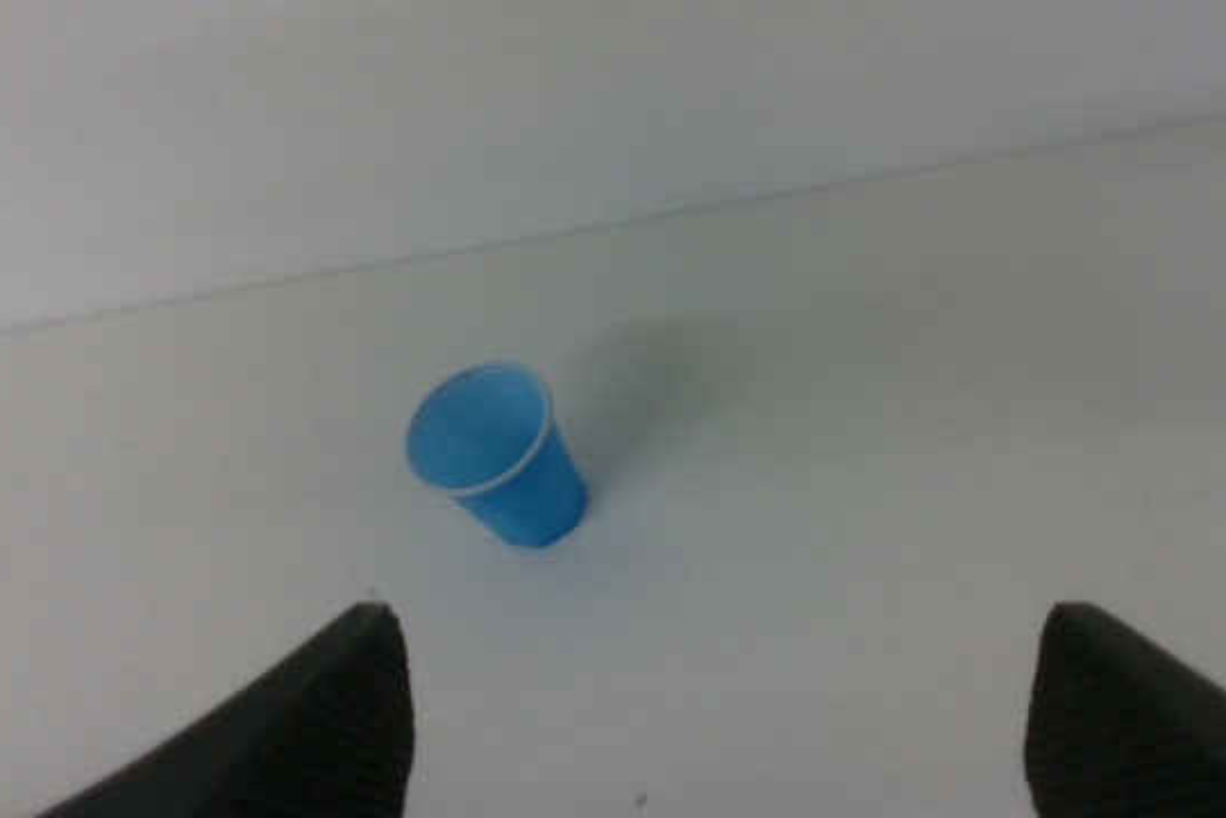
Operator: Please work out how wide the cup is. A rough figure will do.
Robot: about 61 mm
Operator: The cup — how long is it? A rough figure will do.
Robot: about 87 mm
